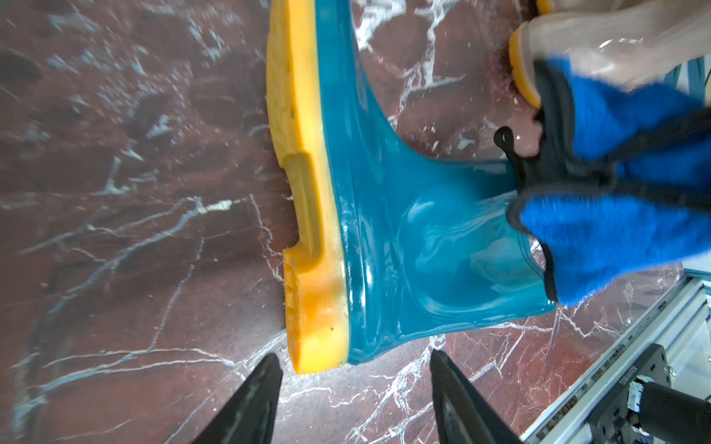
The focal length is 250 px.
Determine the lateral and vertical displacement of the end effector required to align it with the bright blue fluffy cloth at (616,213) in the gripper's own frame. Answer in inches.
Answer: 5.8 right, 1.1 up
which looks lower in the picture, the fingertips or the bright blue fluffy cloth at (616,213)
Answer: the fingertips
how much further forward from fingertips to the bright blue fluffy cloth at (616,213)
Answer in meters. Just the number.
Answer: 0.064
